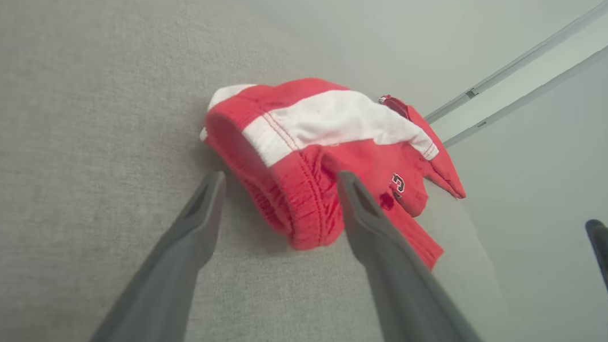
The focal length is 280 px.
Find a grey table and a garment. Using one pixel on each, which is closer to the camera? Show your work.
Grey table: at (34, 112), depth ≈ 12.0 cm
Garment: at (332, 119), depth ≈ 14.8 cm
Comparison: 12.0 < 14.8
Closer: grey table
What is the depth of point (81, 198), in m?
0.118
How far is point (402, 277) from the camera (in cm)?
6.4
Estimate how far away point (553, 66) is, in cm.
95.3
